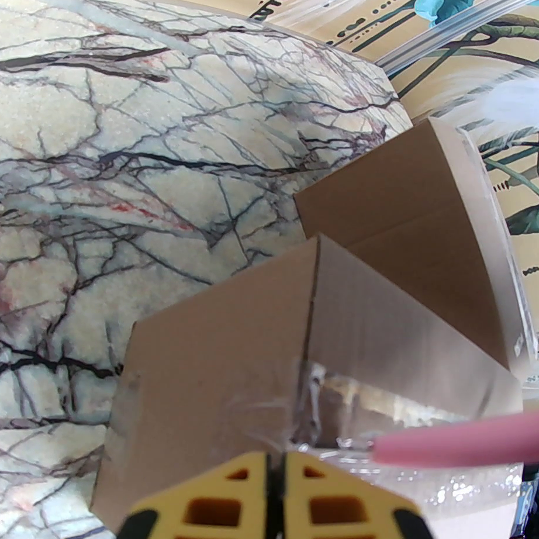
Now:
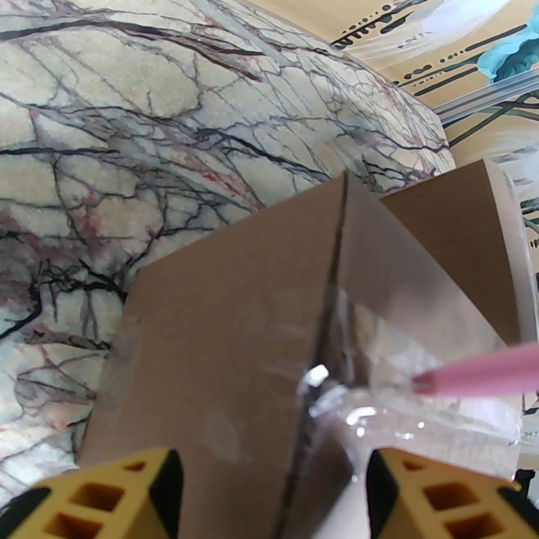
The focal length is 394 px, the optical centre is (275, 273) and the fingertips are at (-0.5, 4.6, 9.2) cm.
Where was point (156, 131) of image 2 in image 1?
[53, 173]
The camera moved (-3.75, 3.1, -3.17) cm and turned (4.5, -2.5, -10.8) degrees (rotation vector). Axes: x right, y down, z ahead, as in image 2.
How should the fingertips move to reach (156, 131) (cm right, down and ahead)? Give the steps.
Same point in image 1: (53, 173)
Lens distortion: too large to triangulate
Depth ≈ 26.8 cm
Right of the camera ≈ -8.8 cm
Down from the camera ≈ -10.6 cm
Offset = (right, down, depth) - fingertips = (-8.8, -10.6, 26.8) - (-0.5, 4.6, 9.2) = (-8.3, -15.2, 17.6) cm
Would the fingertips close on that exact spot? no
